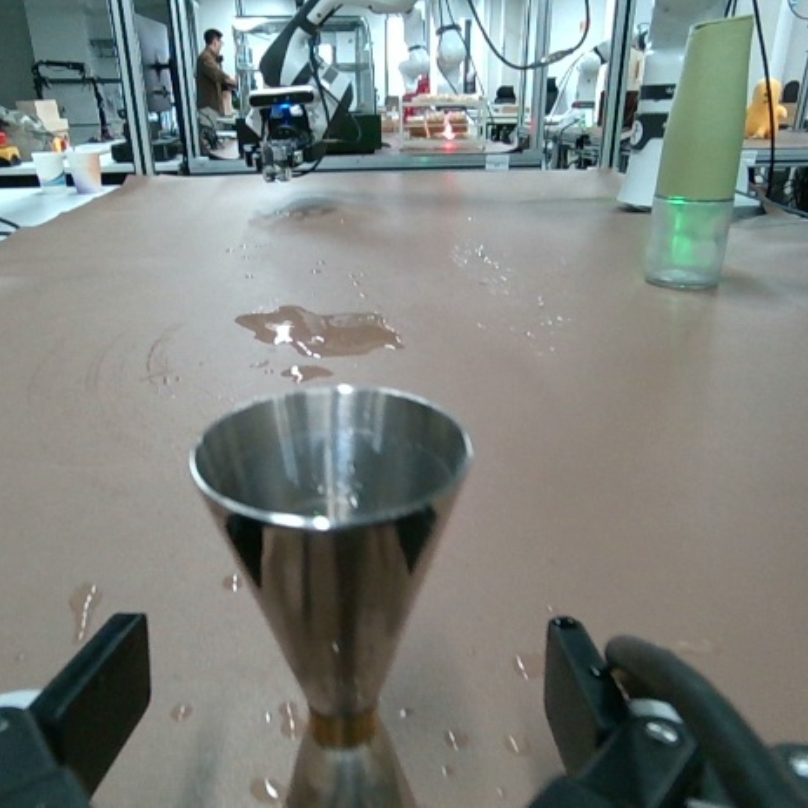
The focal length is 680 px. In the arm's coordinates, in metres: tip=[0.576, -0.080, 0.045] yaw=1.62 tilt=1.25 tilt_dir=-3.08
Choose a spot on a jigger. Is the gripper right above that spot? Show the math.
Jigger: at (328, 484)
Where the gripper would land: (347, 652)
Error right in the picture ≈ 0.000 m
Error up in the picture ≈ -0.010 m, after correcting for the viewing angle (in raw pixels, the point is above the landing spot)
Picture right, in the arm's axes = (cos(yaw), sin(yaw)) = (cos(1.62), sin(1.62)) = (-0.049, 0.999)
Picture up, in the arm's axes = (-sin(yaw), cos(yaw)) = (-0.999, -0.049)
Move = error right · picture right + error up · picture up = 0.000 · (-0.049, 0.999) + (-0.010) · (-0.999, -0.049) = (0.010, 0.000) m
New position = tip + move = (0.576, -0.080) + (0.010, 0.000) = (0.586, -0.080) m
Length of the move = √(0.010² + 0.000²) = 0.010 m
Lined up (within 0.02 m)? 0.010 < 0.02, so yes
